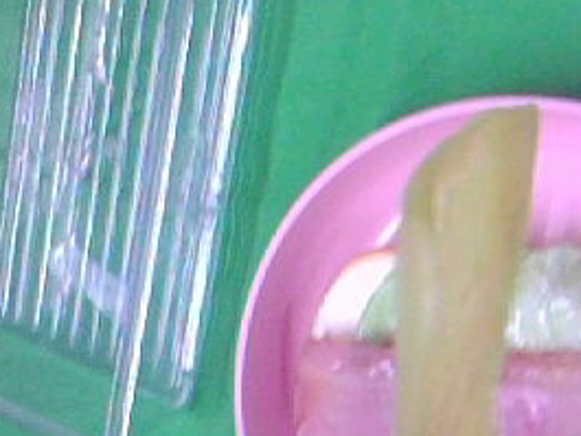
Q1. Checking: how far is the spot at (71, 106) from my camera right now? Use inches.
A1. Looks like 17.8 in.

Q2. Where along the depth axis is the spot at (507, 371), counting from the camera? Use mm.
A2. About 312 mm.

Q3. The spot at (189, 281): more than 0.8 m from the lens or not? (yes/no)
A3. no

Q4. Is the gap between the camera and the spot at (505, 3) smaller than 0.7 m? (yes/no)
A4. yes

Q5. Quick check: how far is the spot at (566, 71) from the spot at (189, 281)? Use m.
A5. About 0.167 m.

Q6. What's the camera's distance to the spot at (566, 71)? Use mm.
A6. Close to 331 mm.

